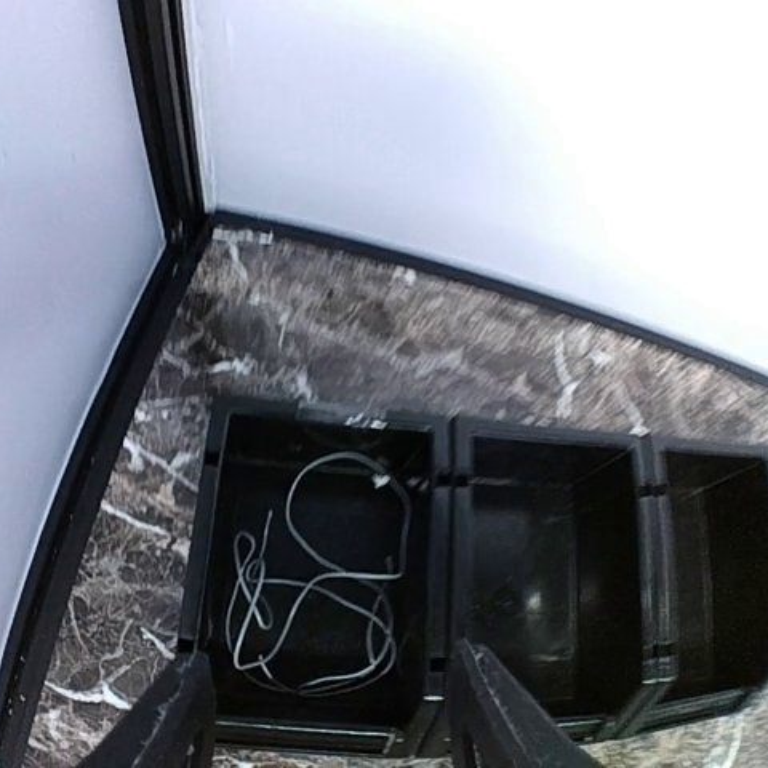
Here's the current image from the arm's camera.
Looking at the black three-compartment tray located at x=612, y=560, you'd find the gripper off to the left in this shot.
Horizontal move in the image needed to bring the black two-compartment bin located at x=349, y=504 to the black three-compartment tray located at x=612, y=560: right.
